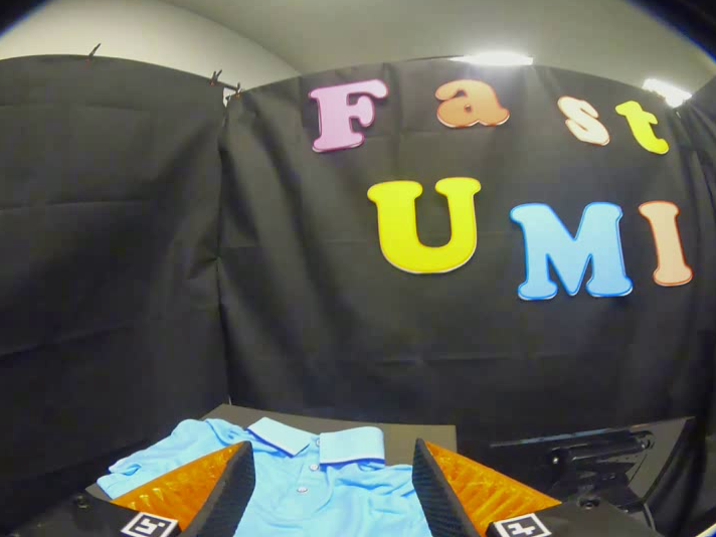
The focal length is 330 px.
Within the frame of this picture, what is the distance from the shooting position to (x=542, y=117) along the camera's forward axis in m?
0.826

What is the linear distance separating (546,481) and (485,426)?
1.845 ft

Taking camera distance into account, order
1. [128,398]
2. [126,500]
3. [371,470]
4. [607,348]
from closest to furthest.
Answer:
[126,500], [371,470], [128,398], [607,348]

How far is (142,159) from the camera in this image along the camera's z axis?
720mm

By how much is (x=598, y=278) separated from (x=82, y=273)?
1.294 meters

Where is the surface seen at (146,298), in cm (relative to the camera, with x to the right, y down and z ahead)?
(-53.5, 6.6, 71.0)

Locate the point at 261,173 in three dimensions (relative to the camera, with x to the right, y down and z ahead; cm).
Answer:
(-29.7, -35.6, 98.3)

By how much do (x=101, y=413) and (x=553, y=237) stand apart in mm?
1270

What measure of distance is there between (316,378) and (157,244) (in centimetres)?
63.3

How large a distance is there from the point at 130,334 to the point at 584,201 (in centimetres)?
127.9

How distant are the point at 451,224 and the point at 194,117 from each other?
2.982 ft

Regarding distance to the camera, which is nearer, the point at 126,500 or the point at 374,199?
the point at 126,500

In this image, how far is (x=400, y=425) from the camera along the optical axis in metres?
0.385

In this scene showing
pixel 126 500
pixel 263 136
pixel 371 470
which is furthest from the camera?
pixel 263 136

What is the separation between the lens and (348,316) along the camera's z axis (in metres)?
0.922

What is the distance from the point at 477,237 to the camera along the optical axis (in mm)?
874

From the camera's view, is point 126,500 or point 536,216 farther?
point 536,216

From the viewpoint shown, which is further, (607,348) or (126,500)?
(607,348)

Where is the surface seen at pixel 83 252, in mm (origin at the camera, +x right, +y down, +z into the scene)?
(-620, -74, 562)

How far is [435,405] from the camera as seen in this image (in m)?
0.843

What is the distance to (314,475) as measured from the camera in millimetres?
252

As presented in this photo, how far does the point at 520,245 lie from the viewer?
827 millimetres

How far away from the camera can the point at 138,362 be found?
0.653 meters
